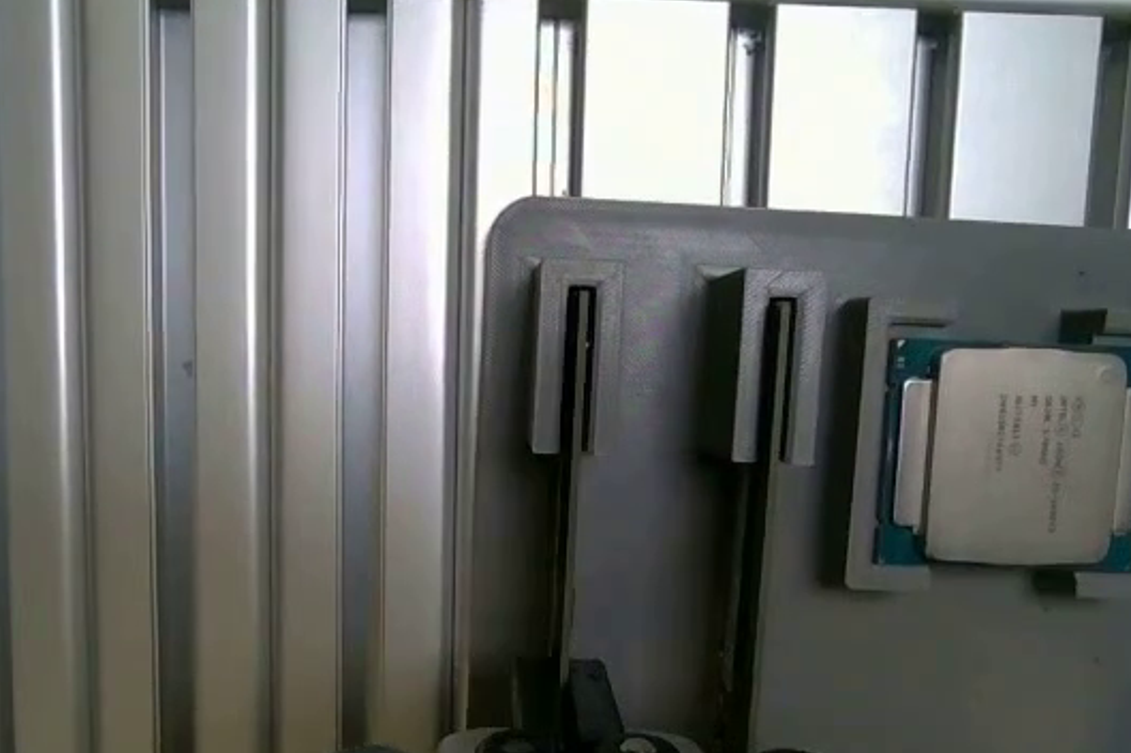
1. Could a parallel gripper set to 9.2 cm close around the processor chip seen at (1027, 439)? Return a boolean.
true
